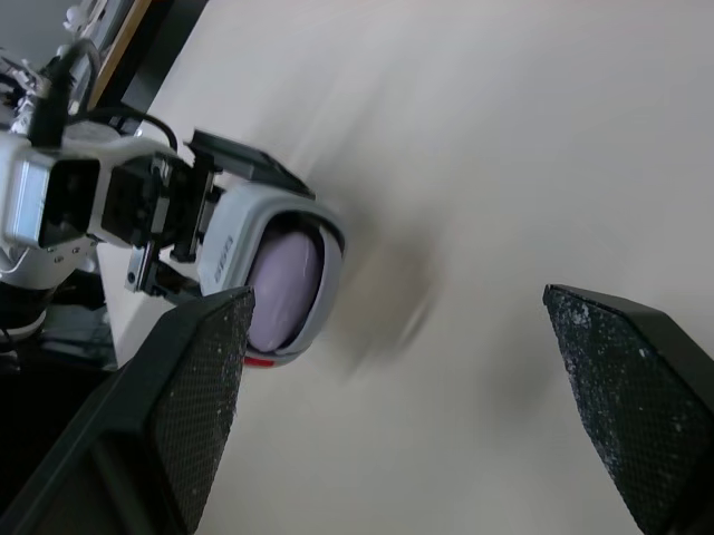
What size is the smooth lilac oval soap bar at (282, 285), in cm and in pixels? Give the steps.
Actual size ≈ 4.7 cm
Endpoints: (260, 350), (300, 233)
Size in the image = √((300 - 260)² + (350 - 233)²) = 124 px
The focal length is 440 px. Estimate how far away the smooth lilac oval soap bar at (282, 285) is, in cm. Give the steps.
Distance = focal length × actual size / size in the image = 440 × 4.7 / 124 = 16.7 cm
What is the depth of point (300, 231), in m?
0.171
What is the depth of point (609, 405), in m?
0.076
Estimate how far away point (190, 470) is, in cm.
6.5
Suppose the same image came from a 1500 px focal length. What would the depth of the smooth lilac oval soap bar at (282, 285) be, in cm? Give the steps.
Distance = focal length × actual size / size in the image = 1500 × 4.7 / 124 = 56.9 cm
